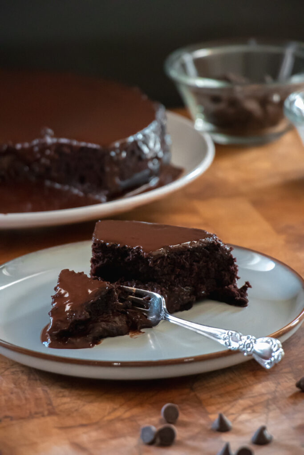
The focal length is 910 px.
* **object length the chocolate cake seen at (139, 269):** 120 mm.
* **the chocolate cake seen at (139, 269) span across:** 69 mm.
* **Distance (the chocolate cake seen at (139, 269), the silver fork seen at (224, 337)):** 90 mm.
